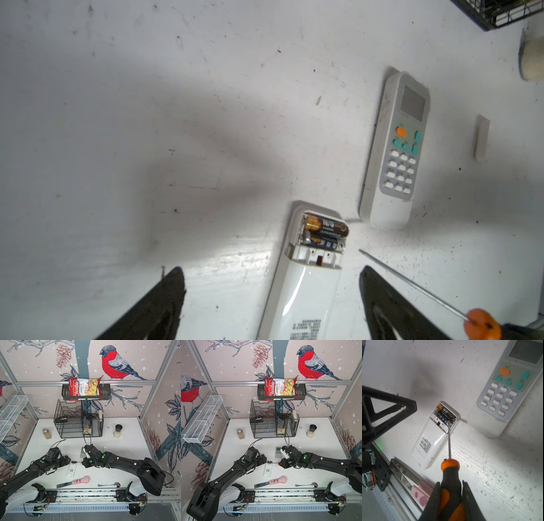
left or right from the jaws to the batteries @ (323, 237): Right.
TCP advance needed to reach the batteries @ (323, 237): 4.6 cm.
